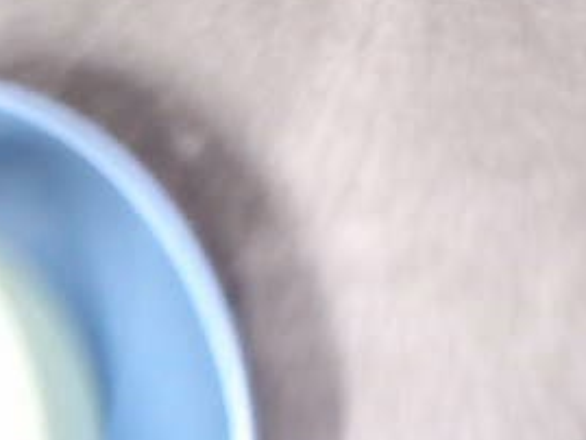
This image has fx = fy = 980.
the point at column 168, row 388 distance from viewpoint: 25.1 centimetres
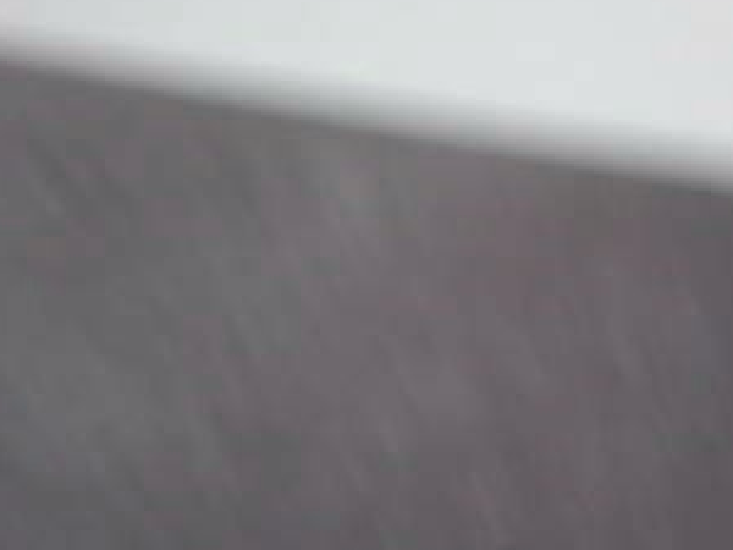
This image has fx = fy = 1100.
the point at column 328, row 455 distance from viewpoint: 39.8 centimetres
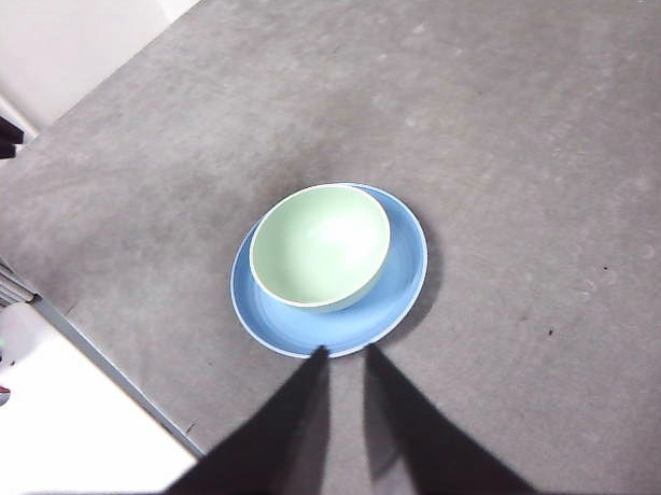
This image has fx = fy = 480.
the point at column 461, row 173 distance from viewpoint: 52.1 centimetres
